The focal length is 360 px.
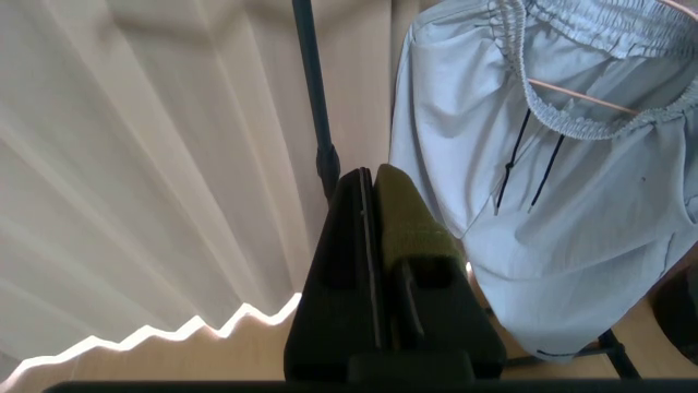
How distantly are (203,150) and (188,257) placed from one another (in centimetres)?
36.0

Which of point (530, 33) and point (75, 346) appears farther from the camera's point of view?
point (75, 346)

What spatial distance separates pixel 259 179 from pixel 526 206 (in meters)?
0.49

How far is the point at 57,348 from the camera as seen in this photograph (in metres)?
1.10

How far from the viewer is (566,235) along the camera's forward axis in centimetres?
54.9

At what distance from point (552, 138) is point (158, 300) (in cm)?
105.2

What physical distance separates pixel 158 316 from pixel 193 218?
530mm

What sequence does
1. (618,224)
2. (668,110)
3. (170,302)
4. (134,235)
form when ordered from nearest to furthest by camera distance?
1. (668,110)
2. (618,224)
3. (134,235)
4. (170,302)

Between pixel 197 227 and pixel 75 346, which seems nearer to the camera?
pixel 197 227

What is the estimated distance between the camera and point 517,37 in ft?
1.22

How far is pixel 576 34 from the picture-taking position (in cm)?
35.2

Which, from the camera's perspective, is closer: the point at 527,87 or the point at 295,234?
the point at 527,87

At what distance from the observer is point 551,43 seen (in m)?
0.37

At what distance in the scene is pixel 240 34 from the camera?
49.5cm

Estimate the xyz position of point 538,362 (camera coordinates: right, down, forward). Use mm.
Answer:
(568, 501, 1045)

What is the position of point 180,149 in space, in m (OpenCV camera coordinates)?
(-0.292, -0.080, 0.621)

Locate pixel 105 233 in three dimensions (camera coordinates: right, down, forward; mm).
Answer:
(-512, 82, 746)

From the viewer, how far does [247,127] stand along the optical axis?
614mm

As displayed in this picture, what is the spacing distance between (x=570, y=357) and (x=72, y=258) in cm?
113.2

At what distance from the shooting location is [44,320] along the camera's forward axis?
0.96 m

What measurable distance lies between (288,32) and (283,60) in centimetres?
4.4

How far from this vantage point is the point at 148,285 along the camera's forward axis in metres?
0.94

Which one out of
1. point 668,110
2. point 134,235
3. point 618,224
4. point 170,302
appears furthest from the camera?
point 170,302
